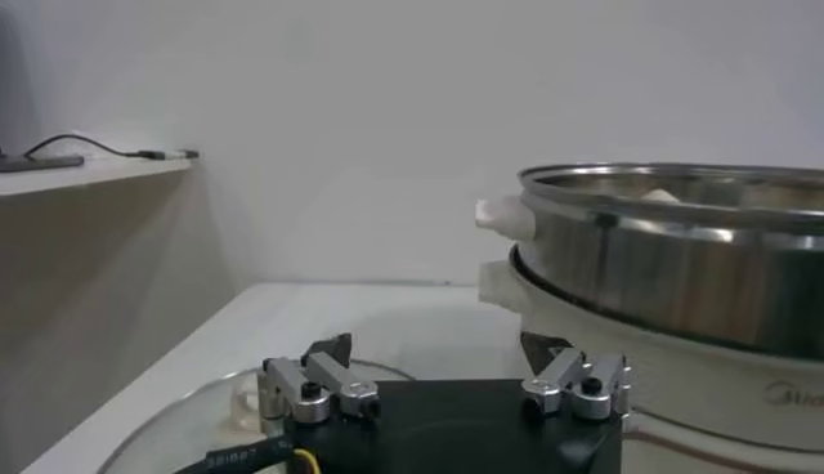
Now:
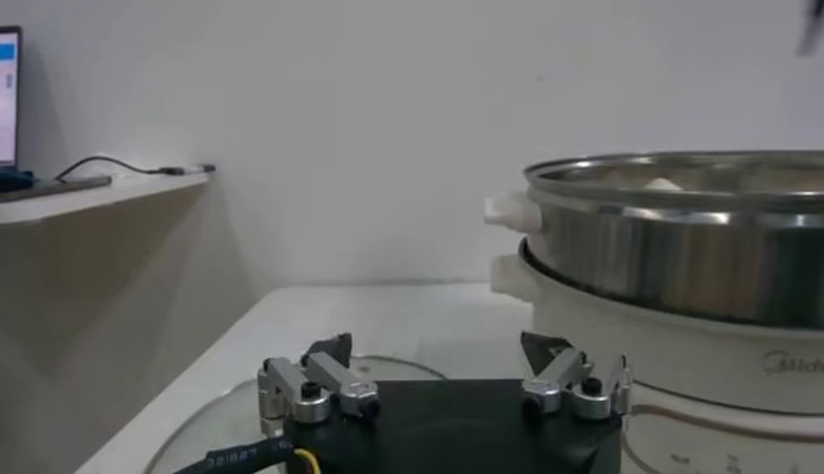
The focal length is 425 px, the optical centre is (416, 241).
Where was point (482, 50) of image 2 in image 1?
[481, 49]
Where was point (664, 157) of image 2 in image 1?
[665, 168]
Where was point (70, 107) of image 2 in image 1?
[47, 82]
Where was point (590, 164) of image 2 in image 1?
[587, 171]
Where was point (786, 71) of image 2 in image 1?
[786, 89]
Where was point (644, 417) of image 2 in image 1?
[632, 443]
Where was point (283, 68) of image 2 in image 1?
[275, 55]
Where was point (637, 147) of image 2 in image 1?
[636, 157]
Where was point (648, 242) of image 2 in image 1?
[645, 257]
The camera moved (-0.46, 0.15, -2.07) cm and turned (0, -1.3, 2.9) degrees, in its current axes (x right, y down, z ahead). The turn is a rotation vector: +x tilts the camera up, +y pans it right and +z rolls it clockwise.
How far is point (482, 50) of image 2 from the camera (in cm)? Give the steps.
In image 1: (481, 49)
Lens distortion: small
Corrected for the turn = (481, 49) rotated by (0, 1.3, -2.9) degrees = (481, 45)
Shift in y = 45 - 50 = -5 px, too small to triangulate
Depth ~ 63.4 cm
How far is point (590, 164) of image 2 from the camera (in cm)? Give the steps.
In image 1: (587, 171)
Lens distortion: small
Corrected for the turn = (587, 171) rotated by (0, 1.3, -2.9) degrees = (594, 161)
Shift in x = 594 - 590 = 4 px, too small to triangulate
Depth ~ 45.8 cm
